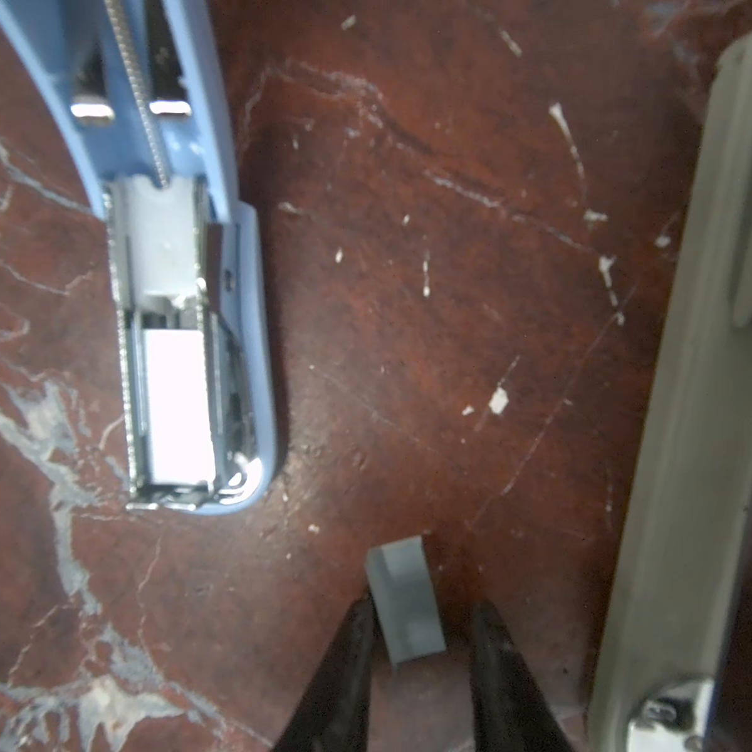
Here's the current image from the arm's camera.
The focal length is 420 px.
> If you scatter-plot the objects' pixel coordinates on matplotlib's default y-up axes without inverting them, which of the short grey staple strip or the open blue stapler is plotted lower?
The open blue stapler.
> To set a cup at the far right of the pair in the image, next to which object should it go, the short grey staple strip or the open blue stapler?
The short grey staple strip.
> If your gaze crosses the photo side to side and lands on the open blue stapler earlier than the short grey staple strip, which edge is it heading toward, left or right?
Right.
> Discarding the one that sits lower in the picture, which of the short grey staple strip or the open blue stapler is kept?
The open blue stapler.
